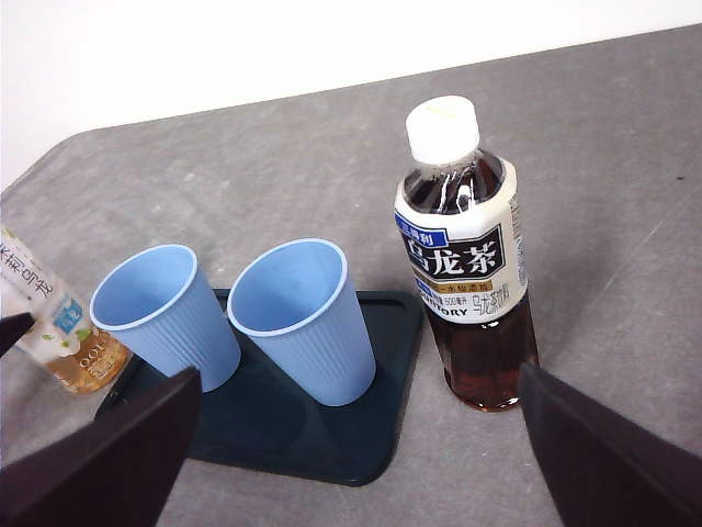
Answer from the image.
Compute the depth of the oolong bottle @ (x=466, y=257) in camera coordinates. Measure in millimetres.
232 mm, roughly.
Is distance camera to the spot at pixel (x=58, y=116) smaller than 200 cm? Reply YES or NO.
YES.
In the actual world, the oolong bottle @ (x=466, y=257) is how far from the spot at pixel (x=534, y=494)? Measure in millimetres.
The distance is about 158 mm.
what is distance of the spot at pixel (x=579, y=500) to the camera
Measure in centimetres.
Roughly 9.5 cm.
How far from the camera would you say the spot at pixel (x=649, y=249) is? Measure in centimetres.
Its depth is about 38.6 cm.
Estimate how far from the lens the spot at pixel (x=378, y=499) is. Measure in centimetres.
The depth is 31.5 cm.
